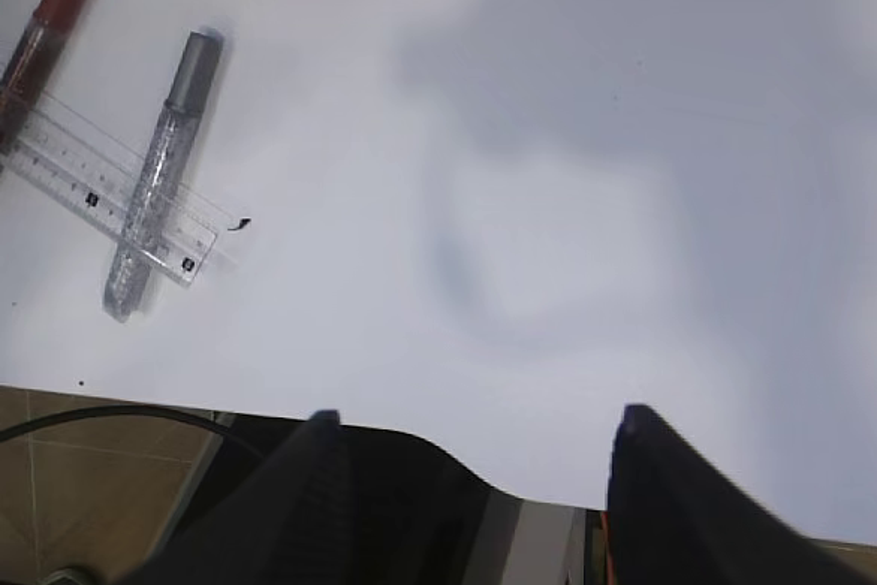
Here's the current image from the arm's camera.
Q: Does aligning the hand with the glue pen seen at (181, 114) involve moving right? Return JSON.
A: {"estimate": false}
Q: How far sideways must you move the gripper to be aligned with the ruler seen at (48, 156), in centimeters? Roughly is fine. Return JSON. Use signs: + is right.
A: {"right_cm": -18}
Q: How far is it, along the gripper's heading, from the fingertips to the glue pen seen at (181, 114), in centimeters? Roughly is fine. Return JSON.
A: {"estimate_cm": 21}
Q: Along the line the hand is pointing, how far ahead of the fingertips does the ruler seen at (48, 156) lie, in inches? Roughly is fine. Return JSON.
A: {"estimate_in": 9}
